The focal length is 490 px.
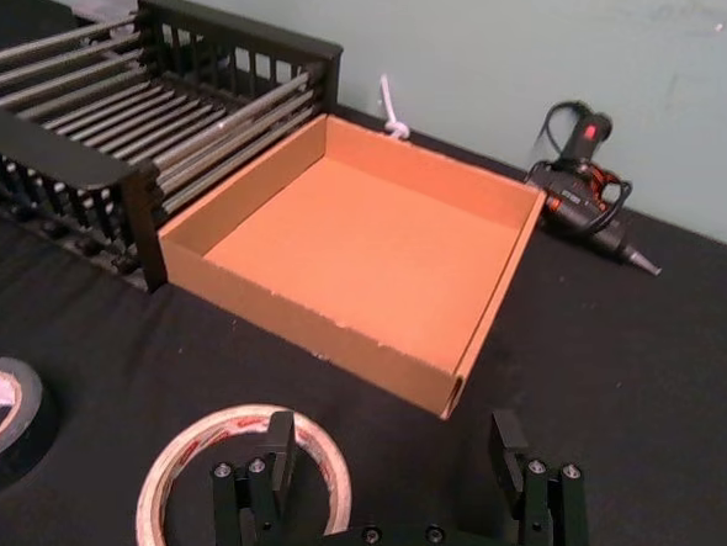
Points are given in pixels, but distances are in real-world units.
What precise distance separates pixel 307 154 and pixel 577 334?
25.6 cm

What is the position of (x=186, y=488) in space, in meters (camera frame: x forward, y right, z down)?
(0.225, -0.082, 0.100)

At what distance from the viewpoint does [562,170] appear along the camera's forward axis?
1.264 feet

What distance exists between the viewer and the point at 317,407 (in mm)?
260

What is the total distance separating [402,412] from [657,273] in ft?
0.806

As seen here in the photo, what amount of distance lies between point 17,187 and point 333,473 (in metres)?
0.291

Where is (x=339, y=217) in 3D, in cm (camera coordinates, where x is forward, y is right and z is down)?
(38.2, -1.9, -4.3)

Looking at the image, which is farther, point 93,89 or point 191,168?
point 93,89

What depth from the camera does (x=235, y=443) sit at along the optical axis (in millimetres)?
243

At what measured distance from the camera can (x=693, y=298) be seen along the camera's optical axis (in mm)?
353

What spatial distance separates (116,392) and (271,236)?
15.0cm

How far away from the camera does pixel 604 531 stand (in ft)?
0.739

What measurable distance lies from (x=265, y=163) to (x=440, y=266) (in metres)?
0.150

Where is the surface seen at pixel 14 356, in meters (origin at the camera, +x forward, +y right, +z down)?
(0.266, -0.190, 0.046)

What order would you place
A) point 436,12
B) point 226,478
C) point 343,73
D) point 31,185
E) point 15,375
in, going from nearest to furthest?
point 226,478, point 15,375, point 31,185, point 436,12, point 343,73

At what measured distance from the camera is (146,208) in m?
0.273

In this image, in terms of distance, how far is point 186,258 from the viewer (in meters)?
0.291

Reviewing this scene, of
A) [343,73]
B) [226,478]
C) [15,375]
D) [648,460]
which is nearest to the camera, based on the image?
[226,478]

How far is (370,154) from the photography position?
16.58 inches

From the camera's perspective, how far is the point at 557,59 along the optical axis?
405 millimetres

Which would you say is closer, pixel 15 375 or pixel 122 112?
pixel 15 375

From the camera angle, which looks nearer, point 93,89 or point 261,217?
point 261,217

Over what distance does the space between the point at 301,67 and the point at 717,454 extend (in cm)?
40.0
